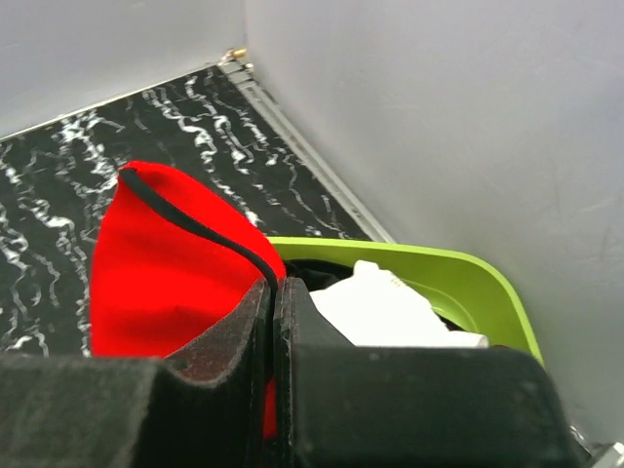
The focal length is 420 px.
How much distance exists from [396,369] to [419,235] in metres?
0.507

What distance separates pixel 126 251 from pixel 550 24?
31.3 centimetres

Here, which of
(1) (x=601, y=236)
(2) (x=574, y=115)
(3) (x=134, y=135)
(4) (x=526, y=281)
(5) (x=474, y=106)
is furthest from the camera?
(3) (x=134, y=135)

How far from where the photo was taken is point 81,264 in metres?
0.480

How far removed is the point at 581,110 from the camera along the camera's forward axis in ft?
0.997

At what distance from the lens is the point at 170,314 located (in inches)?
6.45

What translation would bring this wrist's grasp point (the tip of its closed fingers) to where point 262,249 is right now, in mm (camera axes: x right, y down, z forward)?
(-7, -13, 20)

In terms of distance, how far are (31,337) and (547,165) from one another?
518mm

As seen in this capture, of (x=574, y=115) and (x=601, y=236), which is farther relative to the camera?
(x=601, y=236)

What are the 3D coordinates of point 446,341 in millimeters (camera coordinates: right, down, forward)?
(106, 86, 337)

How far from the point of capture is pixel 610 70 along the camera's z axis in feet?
0.915

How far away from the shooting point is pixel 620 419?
394mm

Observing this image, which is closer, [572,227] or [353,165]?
[572,227]

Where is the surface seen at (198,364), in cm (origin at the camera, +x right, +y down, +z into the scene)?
(-2.0, 2.3, 7.2)

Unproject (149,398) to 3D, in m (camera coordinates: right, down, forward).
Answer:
(-0.014, 0.014, 0.035)

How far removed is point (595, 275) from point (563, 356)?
0.111m

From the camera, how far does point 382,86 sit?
468mm

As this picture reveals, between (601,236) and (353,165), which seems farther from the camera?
(353,165)

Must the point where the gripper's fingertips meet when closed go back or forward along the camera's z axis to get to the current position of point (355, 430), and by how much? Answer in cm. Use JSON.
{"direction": "back", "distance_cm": 11.8}

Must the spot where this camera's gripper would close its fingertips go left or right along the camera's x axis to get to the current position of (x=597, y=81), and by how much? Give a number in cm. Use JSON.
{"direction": "right", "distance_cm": 20.4}

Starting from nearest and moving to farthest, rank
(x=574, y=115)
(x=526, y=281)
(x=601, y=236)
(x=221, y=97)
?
(x=574, y=115) < (x=601, y=236) < (x=526, y=281) < (x=221, y=97)

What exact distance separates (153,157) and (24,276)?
21.8cm

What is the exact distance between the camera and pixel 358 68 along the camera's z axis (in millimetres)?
492

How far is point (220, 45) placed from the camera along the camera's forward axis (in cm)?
70.2

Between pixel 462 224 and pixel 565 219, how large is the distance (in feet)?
0.375

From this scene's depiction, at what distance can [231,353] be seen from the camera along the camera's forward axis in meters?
0.079

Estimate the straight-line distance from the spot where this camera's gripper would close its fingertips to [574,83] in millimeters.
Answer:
278
